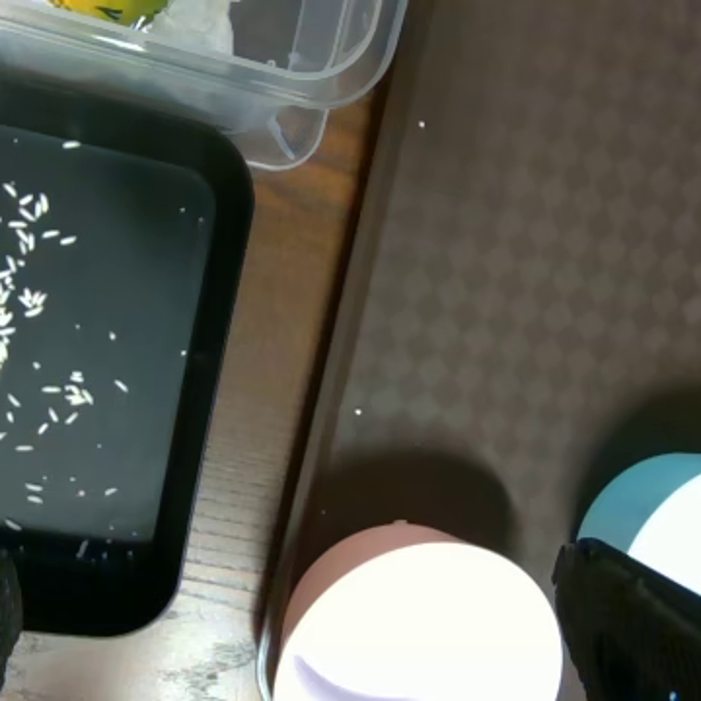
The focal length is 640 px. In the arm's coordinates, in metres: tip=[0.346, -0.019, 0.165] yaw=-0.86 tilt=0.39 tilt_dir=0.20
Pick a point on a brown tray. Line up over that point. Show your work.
Brown tray: at (548, 349)
Spot straight below the gripper: (199, 386)
Error right in the image ≈ 0.159 m
Error up in the image ≈ 0.013 m
Image right, in the arm's axes = (cos(yaw), sin(yaw)) = (cos(-0.86), sin(-0.86)) = (0.652, -0.758)
Image up, in the arm's axes = (-sin(yaw), cos(yaw)) = (0.758, 0.652)
Move = error right × image right + error up × image up = 0.159 × (0.652, -0.758) + 0.013 × (0.758, 0.652) = (0.114, -0.112) m
New position = tip + move = (0.346, -0.019) + (0.114, -0.112) = (0.460, -0.131) m
Length of the move = √(0.114² + (-0.112)²) = 0.160 m
Lined up before the move (within 0.02 m)? 0.160 ≥ 0.02, so no
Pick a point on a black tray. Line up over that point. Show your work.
Black tray: at (150, 187)
Spot straight below the gripper: (199, 386)
Error right in the image ≈ -0.019 m
Error up in the image ≈ 0.078 m
Image right, in the arm's axes = (cos(yaw), sin(yaw)) = (cos(-0.86), sin(-0.86)) = (0.652, -0.758)
Image up, in the arm's axes = (-sin(yaw), cos(yaw)) = (0.758, 0.652)
Move = error right × image right + error up × image up = -0.019 × (0.652, -0.758) + 0.078 × (0.758, 0.652) = (0.047, 0.065) m
New position = tip + move = (0.346, -0.019) + (0.047, 0.065) = (0.393, 0.046) m
Length of the move = √(0.047² + 0.065²) = 0.080 m
Lined up before the move (within 0.02 m)? 0.080 ≥ 0.02, so no
